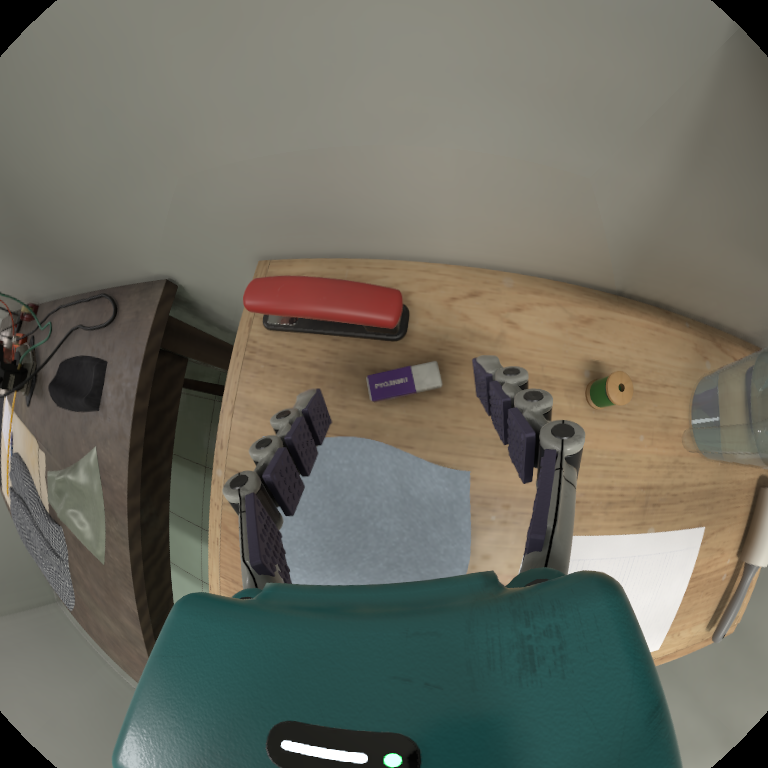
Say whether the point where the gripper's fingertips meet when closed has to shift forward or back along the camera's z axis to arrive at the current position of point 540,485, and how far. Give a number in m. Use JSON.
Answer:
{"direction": "back", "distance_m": 0.082}

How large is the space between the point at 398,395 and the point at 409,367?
0.03 meters

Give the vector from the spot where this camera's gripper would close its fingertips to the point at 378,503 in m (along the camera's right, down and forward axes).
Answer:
(-0.012, 0.094, 0.101)

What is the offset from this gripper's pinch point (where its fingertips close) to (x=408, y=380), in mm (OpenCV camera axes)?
(13, -13, 103)

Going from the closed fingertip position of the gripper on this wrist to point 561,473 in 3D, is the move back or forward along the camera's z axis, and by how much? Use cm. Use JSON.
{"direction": "back", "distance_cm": 8.1}

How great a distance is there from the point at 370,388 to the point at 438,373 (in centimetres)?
5.8

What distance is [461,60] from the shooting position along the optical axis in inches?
3.14

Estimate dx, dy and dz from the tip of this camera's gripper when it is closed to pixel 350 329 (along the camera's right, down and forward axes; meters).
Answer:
(-0.038, -0.059, 0.123)

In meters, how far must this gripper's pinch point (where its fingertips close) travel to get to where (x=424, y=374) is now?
0.11

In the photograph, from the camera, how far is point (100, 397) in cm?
36.2

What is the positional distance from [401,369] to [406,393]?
0.068 feet

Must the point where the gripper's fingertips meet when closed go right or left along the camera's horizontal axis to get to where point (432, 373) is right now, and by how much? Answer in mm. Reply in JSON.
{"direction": "right", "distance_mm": 33}

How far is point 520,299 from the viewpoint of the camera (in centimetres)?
25.9

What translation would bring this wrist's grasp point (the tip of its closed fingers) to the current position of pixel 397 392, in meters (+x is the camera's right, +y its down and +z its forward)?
(0.004, -0.003, 0.103)

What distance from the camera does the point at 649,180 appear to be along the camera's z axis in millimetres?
106

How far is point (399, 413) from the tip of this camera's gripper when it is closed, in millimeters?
113

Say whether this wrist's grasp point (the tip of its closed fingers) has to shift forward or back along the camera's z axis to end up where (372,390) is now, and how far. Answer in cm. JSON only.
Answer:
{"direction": "forward", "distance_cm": 10.7}

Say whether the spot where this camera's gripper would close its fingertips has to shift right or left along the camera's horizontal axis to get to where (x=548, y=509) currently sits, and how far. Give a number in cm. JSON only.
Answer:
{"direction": "right", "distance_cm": 3.1}

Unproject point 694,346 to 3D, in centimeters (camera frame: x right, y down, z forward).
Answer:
(35.5, -4.3, 21.6)

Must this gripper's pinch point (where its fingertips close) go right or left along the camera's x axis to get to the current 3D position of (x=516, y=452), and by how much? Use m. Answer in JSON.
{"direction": "right", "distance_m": 0.039}
